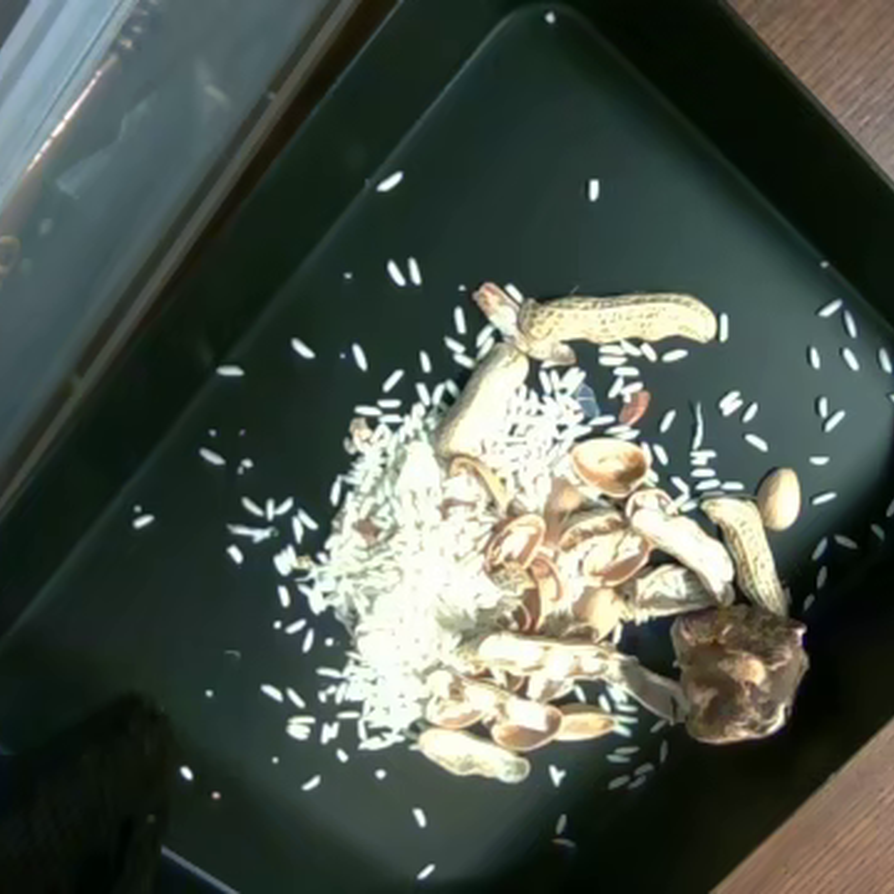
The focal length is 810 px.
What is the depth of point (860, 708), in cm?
20.4
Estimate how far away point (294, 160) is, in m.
0.188
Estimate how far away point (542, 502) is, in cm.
21.3
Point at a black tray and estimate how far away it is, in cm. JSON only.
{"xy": [517, 100], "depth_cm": 19.6}
